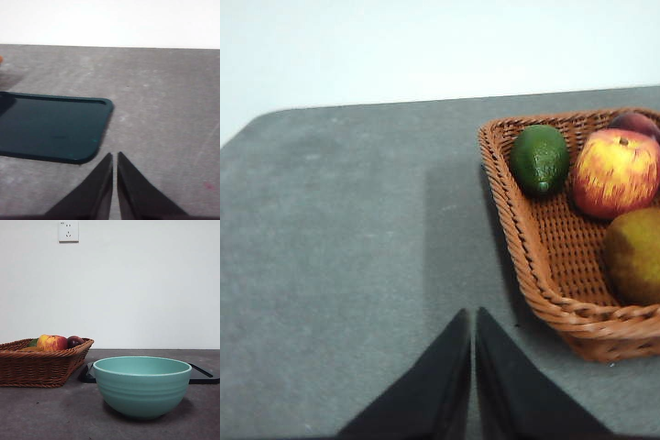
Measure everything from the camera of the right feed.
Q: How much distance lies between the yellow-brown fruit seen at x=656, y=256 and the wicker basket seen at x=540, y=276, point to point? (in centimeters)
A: 8.0
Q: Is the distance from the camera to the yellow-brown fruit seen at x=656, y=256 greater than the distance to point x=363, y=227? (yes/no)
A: No
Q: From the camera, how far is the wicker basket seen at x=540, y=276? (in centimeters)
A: 21.8
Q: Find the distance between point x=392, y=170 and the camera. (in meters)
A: 0.484
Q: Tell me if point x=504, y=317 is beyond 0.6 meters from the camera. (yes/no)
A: No
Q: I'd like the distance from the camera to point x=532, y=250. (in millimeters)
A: 240
